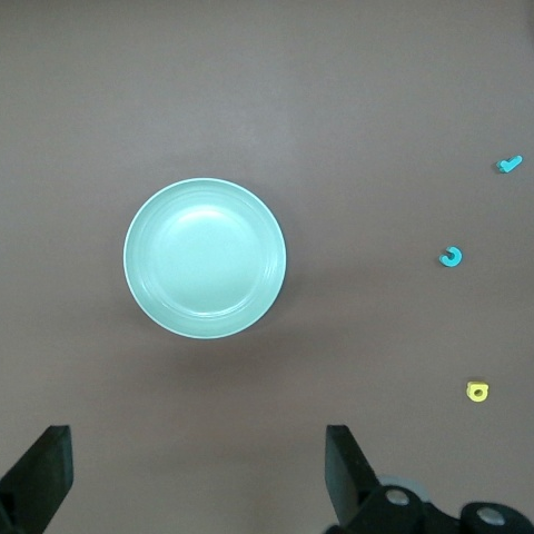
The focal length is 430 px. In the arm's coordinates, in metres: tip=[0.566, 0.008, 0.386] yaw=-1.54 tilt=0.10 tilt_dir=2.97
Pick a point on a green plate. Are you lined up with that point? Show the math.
Green plate: pixel (204, 259)
Where the gripper would land: (225, 264)
Gap right in the image ≈ -0.026 m
Gap up in the image ≈ 0.006 m
Image right, in the arm's axes = (cos(yaw), sin(yaw)) = (cos(-1.54), sin(-1.54)) = (0.031, -1.000)
Image up, in the arm's axes = (-sin(yaw), cos(yaw)) = (1.000, 0.031)
Move = gap right × image right + gap up × image up = -0.026 × (0.031, -1.000) + 0.006 × (1.000, 0.031) = (0.005, 0.026) m
Goal = tip + move = (0.566, 0.008) + (0.005, 0.026) = (0.571, 0.034) m
Distance to move = √(0.005² + 0.026²) = 0.026 m
Lined up (within 0.02 m)? 0.026 ≥ 0.02, so no
